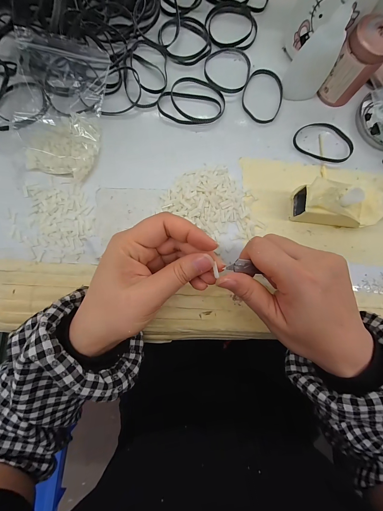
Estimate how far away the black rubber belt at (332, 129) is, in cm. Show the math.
Endpoints: (296, 131), (352, 154)
Physical size ≈ 7.2 cm
Apparent size = √((352 - 296)² + (154 - 131)²) = 61 px
Focal length ≈ 220 px
Distance = focal length · physical size / apparent size = 220 · 7.2 / 61 = 26.0 cm
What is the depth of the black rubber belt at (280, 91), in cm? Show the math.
Endpoints: (262, 68), (262, 124)
Physical size ≈ 6.7 cm
Apparent size = 124 - 68 = 56 px
Distance = focal length · physical size / apparent size = 220 · 6.7 / 56 = 26.3 cm
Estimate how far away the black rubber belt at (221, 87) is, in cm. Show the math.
Endpoints: (203, 71), (250, 71)
Physical size ≈ 5.6 cm
Apparent size = 250 - 203 = 47 px
Distance = focal length · physical size / apparent size = 220 · 5.6 / 47 = 26.2 cm
